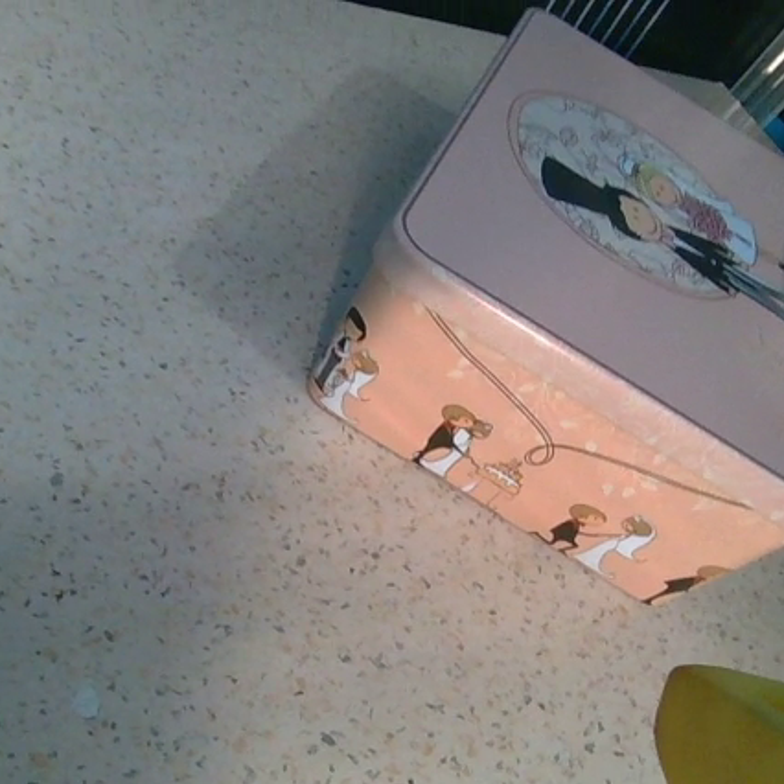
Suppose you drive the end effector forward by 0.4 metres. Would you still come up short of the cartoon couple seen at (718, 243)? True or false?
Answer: false
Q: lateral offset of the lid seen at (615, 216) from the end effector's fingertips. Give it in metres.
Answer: 0.12 metres to the right
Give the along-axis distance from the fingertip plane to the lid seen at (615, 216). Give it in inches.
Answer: 9 inches
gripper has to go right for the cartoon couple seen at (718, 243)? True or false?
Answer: true
